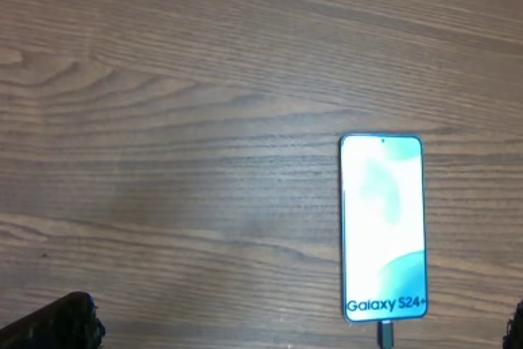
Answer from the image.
Q1. To grab the phone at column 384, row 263, do I steer left or right?
A1. right

Q2. Distance the end effector must still advance to come level with the phone? In centimeters, please.
A2. 22.6

